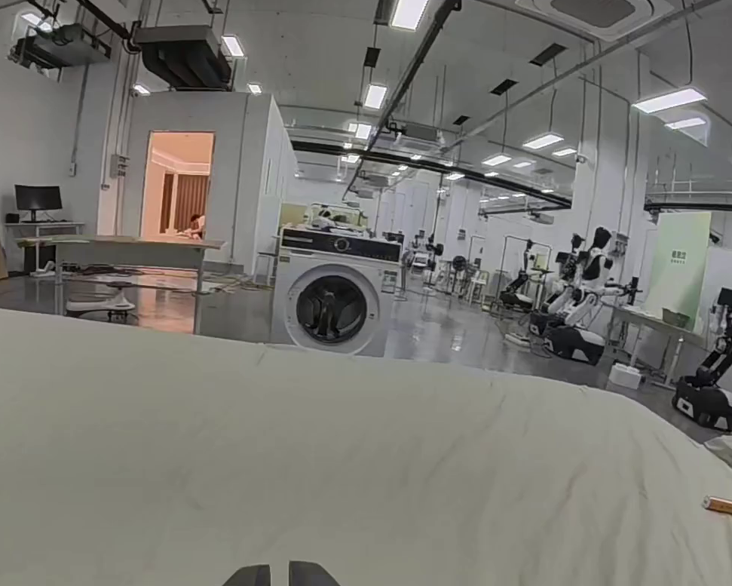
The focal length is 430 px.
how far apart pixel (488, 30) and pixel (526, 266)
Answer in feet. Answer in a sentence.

A straight line from pixel (488, 30) to pixel (526, 266) would be 14.5 ft long.

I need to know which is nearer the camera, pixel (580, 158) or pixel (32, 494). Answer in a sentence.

Weighing pixel (580, 158) against pixel (32, 494) for camera distance, the nearer is pixel (32, 494).

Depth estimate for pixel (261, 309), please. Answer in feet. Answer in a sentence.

Along the camera's viewing axis, pixel (261, 309) is 15.2 ft out.

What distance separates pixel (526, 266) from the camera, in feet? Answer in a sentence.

The camera's distance to pixel (526, 266) comes out to 26.3 ft.

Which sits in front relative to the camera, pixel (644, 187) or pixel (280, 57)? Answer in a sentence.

Looking at pixel (644, 187) and pixel (280, 57), the camera sits closer to pixel (644, 187).

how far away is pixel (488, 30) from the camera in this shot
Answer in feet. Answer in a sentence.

Along the camera's viewing axis, pixel (488, 30) is 22.6 ft out.

